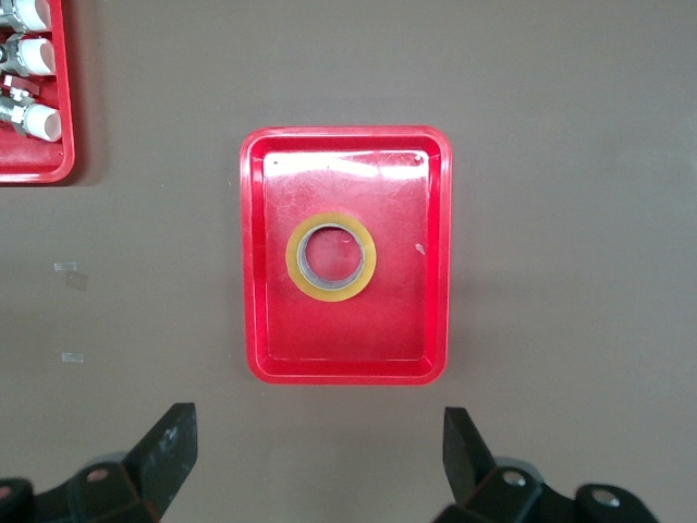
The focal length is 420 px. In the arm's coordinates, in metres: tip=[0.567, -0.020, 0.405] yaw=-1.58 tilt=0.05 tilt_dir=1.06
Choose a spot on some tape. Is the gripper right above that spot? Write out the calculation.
Tape: pixel (322, 289)
Spot straight below the gripper: (351, 283)
Gap right in the image: about -0.036 m
Gap up in the image: about -0.006 m
Image right, in the arm's axes = (cos(yaw), sin(yaw)) = (cos(-1.58), sin(-1.58)) = (-0.009, -1.000)
Image up, in the arm's axes = (-sin(yaw), cos(yaw)) = (1.000, -0.009)
Move = gap right * image right + gap up * image up = -0.036 * (-0.009, -1.000) + (-0.006) * (1.000, -0.009) = (-0.006, 0.036) m
Target = tip + move = (0.567, -0.020) + (-0.006, 0.036) = (0.561, 0.016) m
Length of the move = sqrt((-0.006)^2 + 0.036^2) = 0.036 m
Lined up (within 0.02 m)? 0.036 >= 0.02, so no
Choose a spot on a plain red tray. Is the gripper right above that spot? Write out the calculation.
Plain red tray: pixel (383, 177)
Spot straight below the gripper: (351, 283)
Gap right in the image: about 0.043 m
Gap up in the image: about 0.134 m
Image right, in the arm's axes = (cos(yaw), sin(yaw)) = (cos(-1.58), sin(-1.58)) = (-0.009, -1.000)
Image up, in the arm's axes = (-sin(yaw), cos(yaw)) = (1.000, -0.009)
Move = gap right * image right + gap up * image up = 0.043 * (-0.009, -1.000) + 0.134 * (1.000, -0.009) = (0.134, -0.044) m
Target = tip + move = (0.567, -0.020) + (0.134, -0.044) = (0.701, -0.064) m
Length of the move = sqrt(0.134^2 + (-0.044)^2) = 0.141 m
Lined up (within 0.02 m)? 0.141 >= 0.02, so no
